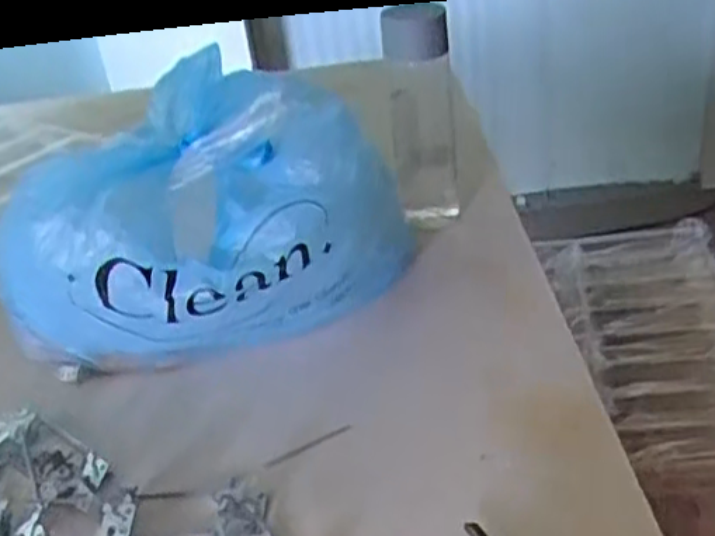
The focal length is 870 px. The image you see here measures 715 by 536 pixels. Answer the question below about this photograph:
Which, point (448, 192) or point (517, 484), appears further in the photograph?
point (448, 192)

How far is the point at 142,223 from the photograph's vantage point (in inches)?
23.58

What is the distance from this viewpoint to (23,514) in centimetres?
54.3

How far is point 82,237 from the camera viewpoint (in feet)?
1.939

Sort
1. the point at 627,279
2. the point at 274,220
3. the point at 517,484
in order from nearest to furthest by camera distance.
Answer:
the point at 517,484 → the point at 274,220 → the point at 627,279

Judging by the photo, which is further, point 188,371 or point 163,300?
point 188,371

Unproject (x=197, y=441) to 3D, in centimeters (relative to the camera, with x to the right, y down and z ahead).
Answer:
(-12.8, 13.9, 70.1)

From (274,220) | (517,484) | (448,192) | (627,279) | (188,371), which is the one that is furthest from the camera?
(627,279)

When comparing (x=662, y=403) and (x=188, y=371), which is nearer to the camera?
(x=188, y=371)

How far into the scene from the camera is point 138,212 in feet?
1.978

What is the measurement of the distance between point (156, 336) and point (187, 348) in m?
0.036

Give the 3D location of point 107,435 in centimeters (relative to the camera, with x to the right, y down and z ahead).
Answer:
(-19.8, 13.3, 69.2)

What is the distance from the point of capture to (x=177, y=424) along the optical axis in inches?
27.38

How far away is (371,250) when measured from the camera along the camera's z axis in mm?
675

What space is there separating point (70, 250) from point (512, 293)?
1.206 feet

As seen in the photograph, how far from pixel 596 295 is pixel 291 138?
682 mm

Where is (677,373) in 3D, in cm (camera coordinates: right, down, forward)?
(36.9, 12.2, 99.9)

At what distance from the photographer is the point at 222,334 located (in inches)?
25.82

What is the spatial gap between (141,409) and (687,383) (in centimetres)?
61.5

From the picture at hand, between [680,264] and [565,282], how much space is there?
164 millimetres

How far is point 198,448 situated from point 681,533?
0.533m

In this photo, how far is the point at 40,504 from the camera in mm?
546

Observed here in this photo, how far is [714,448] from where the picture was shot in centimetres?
88.3
